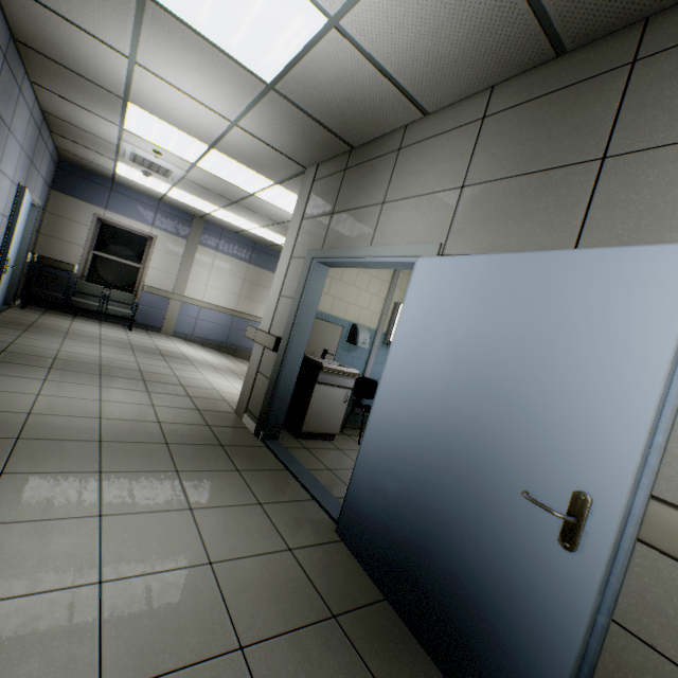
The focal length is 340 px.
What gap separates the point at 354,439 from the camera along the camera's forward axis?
15.9 feet

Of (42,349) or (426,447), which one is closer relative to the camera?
(426,447)

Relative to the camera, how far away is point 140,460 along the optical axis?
264 cm

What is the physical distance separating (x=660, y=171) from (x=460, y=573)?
2025 millimetres

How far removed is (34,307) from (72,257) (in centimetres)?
136

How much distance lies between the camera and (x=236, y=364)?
8844 mm

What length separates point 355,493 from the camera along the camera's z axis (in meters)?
2.33

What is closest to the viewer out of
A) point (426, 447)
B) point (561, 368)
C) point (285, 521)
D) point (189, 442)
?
point (561, 368)

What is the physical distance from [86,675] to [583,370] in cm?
215

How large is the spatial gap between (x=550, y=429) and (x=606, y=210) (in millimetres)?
1085

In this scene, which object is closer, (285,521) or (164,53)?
(285,521)

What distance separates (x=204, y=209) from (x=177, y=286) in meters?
2.33

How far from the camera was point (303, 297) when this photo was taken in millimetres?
3723

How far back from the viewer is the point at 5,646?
1.19 meters

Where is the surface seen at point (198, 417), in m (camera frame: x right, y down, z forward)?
(-1.61, 0.90, 3.88)

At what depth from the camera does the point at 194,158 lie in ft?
16.8

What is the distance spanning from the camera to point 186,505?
226 centimetres

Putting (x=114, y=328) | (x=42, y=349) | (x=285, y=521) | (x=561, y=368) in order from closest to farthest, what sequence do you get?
1. (x=561, y=368)
2. (x=285, y=521)
3. (x=42, y=349)
4. (x=114, y=328)

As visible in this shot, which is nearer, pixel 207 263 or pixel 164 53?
pixel 164 53

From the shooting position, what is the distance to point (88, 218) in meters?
7.89

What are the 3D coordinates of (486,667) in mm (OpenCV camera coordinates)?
(613, 1365, 1407)

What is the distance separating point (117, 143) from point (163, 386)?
4.06 m

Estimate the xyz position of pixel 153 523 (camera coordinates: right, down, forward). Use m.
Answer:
(-1.10, 1.09, 2.00)
